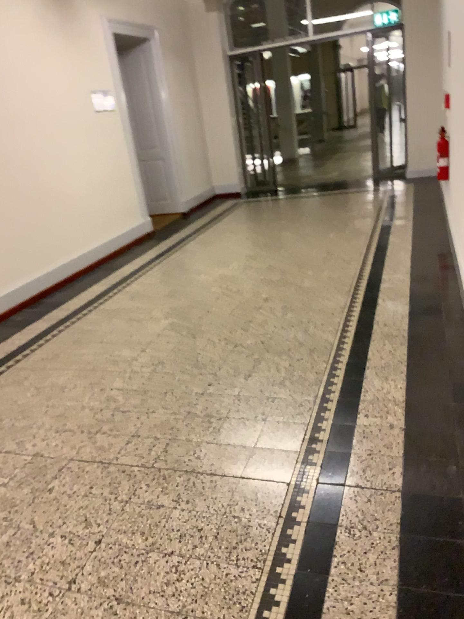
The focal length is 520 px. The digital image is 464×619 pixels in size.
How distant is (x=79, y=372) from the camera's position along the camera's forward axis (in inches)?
124

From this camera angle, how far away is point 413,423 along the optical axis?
2233 millimetres

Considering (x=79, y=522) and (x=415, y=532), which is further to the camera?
(x=79, y=522)

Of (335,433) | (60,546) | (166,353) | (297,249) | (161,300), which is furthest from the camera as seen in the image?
(297,249)

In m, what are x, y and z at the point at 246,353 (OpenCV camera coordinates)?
(0.09, 0.26, 3.11)

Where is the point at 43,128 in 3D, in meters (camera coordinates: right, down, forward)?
(-1.74, -1.67, 4.77)

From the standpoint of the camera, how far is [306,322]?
3.41 metres

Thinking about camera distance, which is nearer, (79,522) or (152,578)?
(152,578)

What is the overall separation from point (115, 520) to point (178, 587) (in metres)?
0.43

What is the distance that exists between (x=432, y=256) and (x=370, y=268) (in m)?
0.54

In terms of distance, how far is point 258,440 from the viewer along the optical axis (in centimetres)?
228

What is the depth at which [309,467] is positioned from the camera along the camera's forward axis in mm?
2079

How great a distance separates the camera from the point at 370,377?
8.74ft

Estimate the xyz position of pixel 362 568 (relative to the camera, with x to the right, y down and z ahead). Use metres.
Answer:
(0.40, 0.79, 1.59)

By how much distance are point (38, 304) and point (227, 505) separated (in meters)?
3.15

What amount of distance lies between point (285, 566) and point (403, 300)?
2.36 meters

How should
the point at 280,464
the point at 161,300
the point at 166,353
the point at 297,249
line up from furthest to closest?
the point at 297,249
the point at 161,300
the point at 166,353
the point at 280,464

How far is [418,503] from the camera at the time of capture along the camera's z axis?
1.82 meters

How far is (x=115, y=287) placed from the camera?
471 centimetres

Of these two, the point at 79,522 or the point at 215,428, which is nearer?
the point at 79,522

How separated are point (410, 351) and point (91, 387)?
5.90ft

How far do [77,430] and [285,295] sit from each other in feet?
6.33

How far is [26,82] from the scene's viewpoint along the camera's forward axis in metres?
4.55
